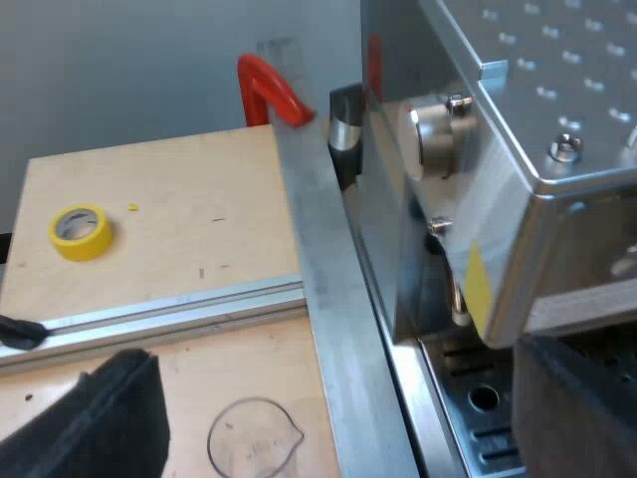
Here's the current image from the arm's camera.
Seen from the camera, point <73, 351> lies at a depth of 505 mm.
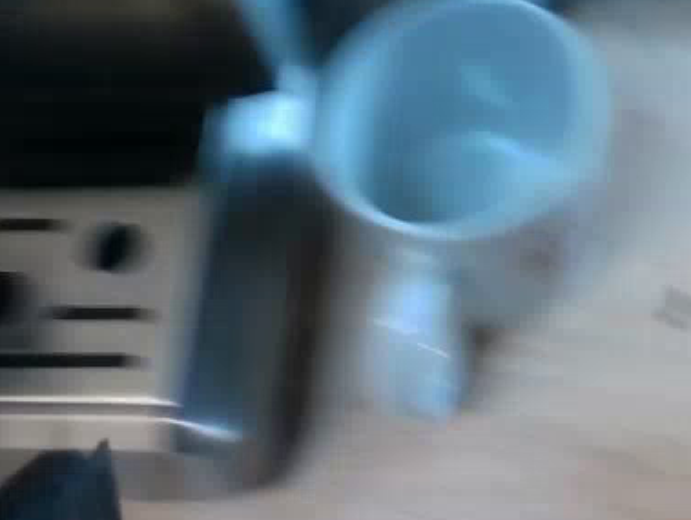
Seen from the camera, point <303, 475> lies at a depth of 393 mm.
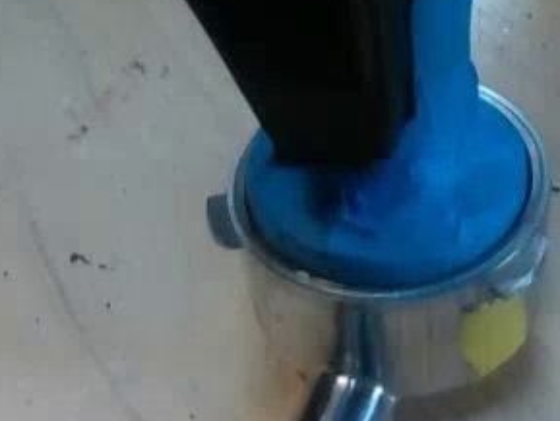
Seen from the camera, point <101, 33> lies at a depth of 305 mm.
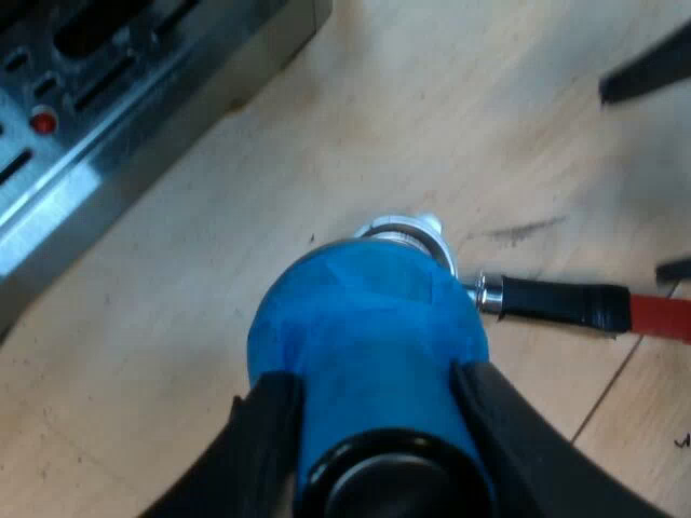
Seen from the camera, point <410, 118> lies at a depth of 375 mm.
